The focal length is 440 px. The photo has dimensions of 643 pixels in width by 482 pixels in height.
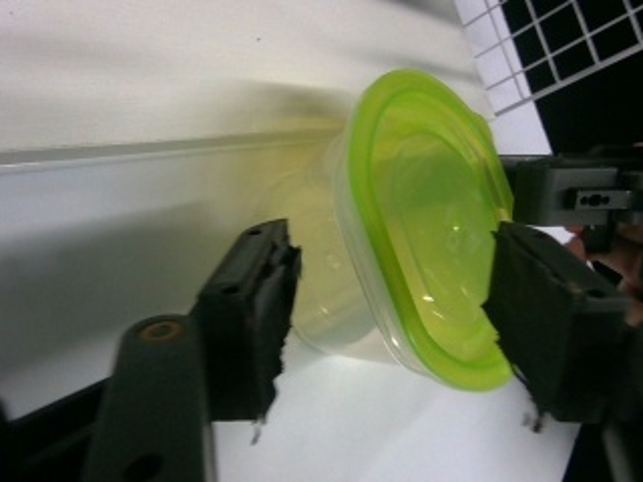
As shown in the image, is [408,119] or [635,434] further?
[408,119]

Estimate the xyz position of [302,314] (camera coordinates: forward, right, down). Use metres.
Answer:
(0.161, -0.007, 0.027)

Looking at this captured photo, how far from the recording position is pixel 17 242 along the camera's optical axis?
0.110m

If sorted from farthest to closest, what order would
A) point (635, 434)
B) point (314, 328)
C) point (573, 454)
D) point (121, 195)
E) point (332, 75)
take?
point (573, 454) > point (332, 75) > point (314, 328) > point (121, 195) > point (635, 434)

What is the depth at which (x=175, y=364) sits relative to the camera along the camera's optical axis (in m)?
0.062

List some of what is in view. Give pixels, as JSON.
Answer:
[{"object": "tub", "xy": [408, 231]}]

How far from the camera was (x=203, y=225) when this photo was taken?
0.146 metres

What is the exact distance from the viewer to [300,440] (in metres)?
0.150

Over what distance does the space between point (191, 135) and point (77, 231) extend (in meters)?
0.043

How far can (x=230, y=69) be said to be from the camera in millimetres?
153

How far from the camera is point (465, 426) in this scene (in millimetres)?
220

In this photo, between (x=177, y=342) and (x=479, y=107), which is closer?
(x=177, y=342)

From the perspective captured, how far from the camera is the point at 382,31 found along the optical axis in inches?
9.21

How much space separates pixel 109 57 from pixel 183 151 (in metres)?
0.034

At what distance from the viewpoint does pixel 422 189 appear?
0.142m

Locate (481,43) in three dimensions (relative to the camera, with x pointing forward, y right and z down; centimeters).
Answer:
(36.2, 13.6, -16.9)

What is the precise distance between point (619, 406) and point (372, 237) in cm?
5.6

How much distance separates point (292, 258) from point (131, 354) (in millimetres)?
42
